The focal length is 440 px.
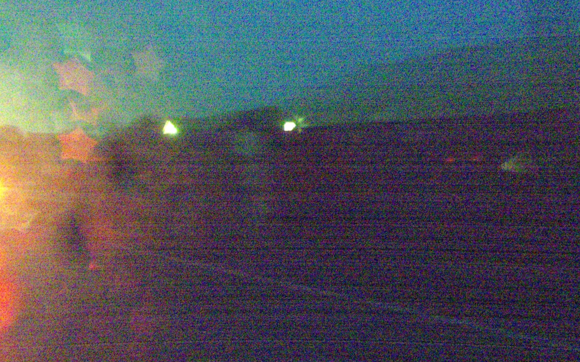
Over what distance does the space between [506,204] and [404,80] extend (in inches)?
89.7

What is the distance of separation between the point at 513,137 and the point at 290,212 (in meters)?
3.39

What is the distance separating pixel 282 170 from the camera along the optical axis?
863cm

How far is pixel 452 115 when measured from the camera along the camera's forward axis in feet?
21.4

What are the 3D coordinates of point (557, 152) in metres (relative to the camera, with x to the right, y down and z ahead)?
(3.36, -0.35, 5.66)

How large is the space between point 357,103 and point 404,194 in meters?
1.68

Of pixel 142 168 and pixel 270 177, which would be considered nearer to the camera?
pixel 270 177

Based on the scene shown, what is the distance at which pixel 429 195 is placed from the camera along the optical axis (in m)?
6.74

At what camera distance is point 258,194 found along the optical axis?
9.07 m

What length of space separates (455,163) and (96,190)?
1111 cm

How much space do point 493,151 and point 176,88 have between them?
15.7 ft

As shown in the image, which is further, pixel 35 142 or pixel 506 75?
pixel 35 142

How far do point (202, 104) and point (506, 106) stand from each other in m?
6.42

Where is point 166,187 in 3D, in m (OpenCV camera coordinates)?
(-3.14, 0.17, 11.24)

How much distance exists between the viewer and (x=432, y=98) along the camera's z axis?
21.9 feet

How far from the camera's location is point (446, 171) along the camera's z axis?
6557 millimetres

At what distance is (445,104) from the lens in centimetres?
651

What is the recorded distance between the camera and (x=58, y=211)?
570 inches

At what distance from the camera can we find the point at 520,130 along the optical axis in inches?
232

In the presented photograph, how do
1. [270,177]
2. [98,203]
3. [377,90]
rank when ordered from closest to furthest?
[377,90]
[270,177]
[98,203]

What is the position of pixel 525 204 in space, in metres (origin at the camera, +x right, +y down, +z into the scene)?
(3.08, 0.29, 5.90)

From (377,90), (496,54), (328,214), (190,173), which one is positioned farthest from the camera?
(190,173)
